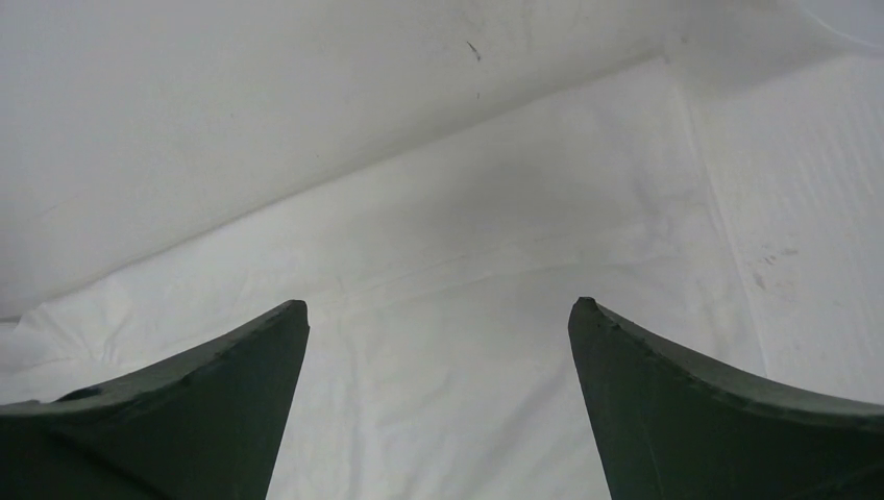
Is the shirt at (468, 353) sitting left or right of the fingertips? Reply in plain English. Right, I think.
How far does the shirt at (468, 353) lie from the point of view of this shot? Reply in plain English. Somewhere near 279 mm.
